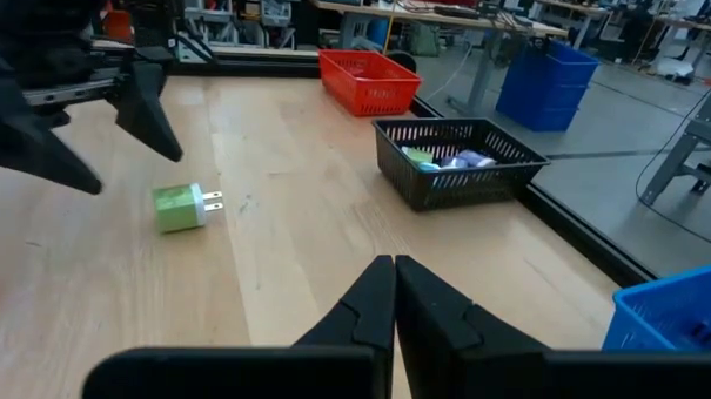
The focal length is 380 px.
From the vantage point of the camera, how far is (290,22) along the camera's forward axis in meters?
1.989

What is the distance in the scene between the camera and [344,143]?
467 millimetres

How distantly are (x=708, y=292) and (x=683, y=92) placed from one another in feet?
17.906

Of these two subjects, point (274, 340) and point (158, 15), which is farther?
point (158, 15)

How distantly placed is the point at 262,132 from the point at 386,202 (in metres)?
0.188

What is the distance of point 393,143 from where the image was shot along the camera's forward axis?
0.367 meters

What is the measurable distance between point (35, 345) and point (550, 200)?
419 mm

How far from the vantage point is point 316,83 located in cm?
63.9

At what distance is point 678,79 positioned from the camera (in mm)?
4320

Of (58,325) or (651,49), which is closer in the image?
(58,325)

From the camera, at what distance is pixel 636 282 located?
1.005 feet

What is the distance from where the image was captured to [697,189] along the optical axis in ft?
7.477

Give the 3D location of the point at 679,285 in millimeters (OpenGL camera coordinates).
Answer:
(209, -56, -242)

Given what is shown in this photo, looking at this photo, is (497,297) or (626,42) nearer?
(497,297)

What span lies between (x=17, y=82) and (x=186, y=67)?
36.7cm

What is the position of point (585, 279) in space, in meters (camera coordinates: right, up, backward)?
(0.194, -0.068, -0.319)

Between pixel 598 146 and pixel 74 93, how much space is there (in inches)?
124.04

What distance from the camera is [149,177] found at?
352 mm

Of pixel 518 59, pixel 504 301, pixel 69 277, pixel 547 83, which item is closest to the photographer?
pixel 69 277

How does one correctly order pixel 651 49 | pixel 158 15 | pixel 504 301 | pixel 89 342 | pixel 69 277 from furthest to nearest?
pixel 651 49 → pixel 158 15 → pixel 504 301 → pixel 69 277 → pixel 89 342

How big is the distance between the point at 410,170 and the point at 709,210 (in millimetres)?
2633

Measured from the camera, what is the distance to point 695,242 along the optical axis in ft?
6.043

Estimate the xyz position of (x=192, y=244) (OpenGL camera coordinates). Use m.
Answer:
(-0.124, -0.034, -0.289)
